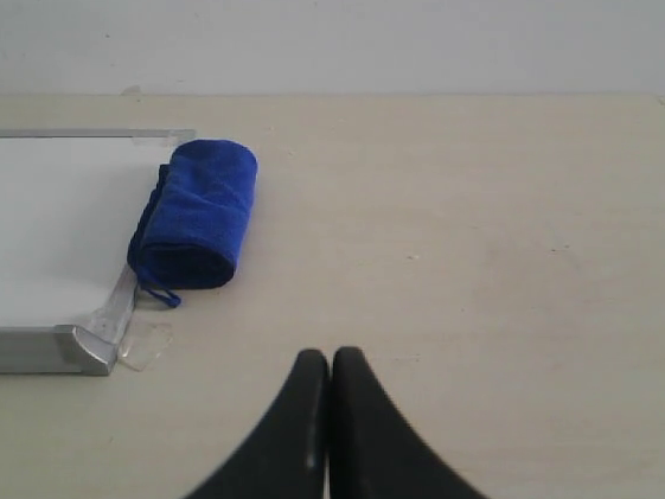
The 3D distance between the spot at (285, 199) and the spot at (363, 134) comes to 0.139 meters.
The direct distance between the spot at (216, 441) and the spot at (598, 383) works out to 0.210 meters.
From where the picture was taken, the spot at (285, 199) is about 0.482 meters away.
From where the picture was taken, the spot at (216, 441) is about 0.300 meters away.
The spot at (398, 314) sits 0.373 meters from the camera.
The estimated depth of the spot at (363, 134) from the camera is 0.578 meters.
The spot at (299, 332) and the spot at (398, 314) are 0.065 meters apart.
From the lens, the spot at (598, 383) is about 0.330 meters away.
